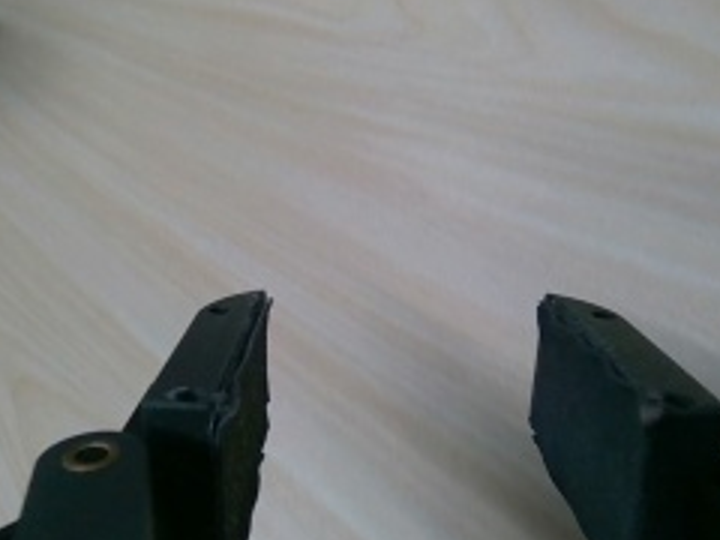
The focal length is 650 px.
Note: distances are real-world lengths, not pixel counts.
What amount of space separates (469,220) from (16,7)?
0.31m

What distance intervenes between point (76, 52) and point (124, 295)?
0.15 metres

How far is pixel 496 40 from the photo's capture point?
0.622ft

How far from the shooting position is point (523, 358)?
0.14m

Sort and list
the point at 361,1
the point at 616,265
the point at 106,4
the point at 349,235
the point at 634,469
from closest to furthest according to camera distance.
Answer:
the point at 634,469
the point at 616,265
the point at 349,235
the point at 361,1
the point at 106,4

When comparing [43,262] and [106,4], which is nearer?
[43,262]

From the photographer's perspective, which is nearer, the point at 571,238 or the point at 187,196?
the point at 571,238

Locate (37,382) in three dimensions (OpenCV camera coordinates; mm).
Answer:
(-103, 36, 203)

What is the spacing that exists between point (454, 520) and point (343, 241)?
3.09 inches

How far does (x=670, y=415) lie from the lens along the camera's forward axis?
0.223 feet

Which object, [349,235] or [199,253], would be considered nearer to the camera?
[349,235]

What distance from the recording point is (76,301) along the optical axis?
213 mm

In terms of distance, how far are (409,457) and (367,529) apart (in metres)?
0.02

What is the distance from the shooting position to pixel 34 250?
236 millimetres

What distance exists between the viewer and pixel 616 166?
0.15 metres

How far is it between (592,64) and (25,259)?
0.657 ft

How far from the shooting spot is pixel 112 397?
18.6 cm

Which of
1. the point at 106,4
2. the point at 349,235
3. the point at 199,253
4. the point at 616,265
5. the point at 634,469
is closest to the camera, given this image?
the point at 634,469

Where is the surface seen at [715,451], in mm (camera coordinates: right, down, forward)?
(37, 19, 69)

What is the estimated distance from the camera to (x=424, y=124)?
0.19m

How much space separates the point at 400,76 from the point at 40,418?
0.496 ft

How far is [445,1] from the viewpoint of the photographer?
0.675 feet

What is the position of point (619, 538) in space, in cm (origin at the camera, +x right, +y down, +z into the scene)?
(3.0, 3.1, 7.5)
